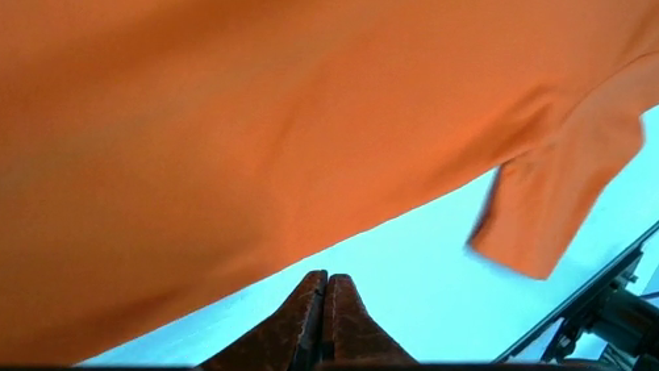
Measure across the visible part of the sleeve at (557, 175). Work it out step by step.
Physical size ≈ 15.1 cm
Edges: (497, 260), (644, 55)
Size in the image = √((644 - 497)² + (260 - 55)²) = 252 px
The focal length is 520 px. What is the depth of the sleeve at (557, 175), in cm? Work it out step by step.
Depth = focal length · physical size / size in the image = 520 · 15.1 / 252 = 31.2 cm
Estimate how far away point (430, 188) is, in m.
0.220
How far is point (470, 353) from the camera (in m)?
0.373
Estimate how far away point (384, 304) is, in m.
0.246
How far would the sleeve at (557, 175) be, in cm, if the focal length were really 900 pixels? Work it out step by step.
Depth = focal length · physical size / size in the image = 900 · 15.1 / 252 = 53.9 cm
